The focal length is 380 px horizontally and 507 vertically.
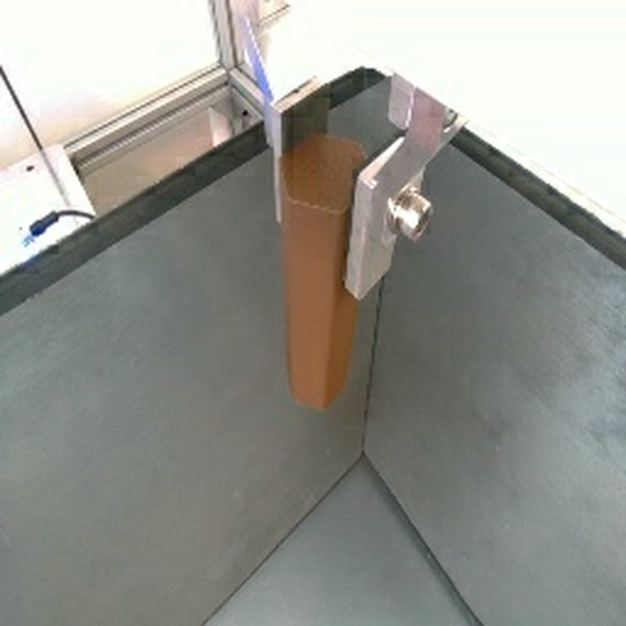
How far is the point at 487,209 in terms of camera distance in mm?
287

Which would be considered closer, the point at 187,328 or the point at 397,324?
the point at 187,328

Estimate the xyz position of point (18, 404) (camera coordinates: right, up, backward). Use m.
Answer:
(-0.172, -0.040, -0.227)

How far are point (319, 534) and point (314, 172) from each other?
0.831 feet

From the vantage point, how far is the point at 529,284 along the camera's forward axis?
268mm

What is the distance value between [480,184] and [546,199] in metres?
0.046

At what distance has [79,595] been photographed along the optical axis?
0.246m

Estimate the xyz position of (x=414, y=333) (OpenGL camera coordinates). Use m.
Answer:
(0.089, -0.011, -0.314)

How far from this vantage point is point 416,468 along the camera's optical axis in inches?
12.00

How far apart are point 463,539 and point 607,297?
15.8 cm

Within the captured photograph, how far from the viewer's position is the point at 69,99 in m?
0.654

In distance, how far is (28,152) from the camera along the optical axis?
65.2cm

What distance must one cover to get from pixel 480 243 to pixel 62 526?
323 millimetres

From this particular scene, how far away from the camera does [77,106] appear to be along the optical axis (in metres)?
0.664

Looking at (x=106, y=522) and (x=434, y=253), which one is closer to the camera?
(x=106, y=522)

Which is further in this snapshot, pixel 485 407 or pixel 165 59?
pixel 165 59

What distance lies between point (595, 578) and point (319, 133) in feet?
0.867

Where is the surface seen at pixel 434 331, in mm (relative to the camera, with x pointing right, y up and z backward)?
(102, -9, -305)

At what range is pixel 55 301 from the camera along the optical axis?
23.3cm

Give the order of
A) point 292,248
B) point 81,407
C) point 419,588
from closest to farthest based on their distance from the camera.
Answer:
1. point 292,248
2. point 81,407
3. point 419,588

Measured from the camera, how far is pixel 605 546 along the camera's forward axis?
0.234 meters

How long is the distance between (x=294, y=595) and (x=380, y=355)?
159mm

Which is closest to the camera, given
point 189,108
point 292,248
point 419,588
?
point 292,248
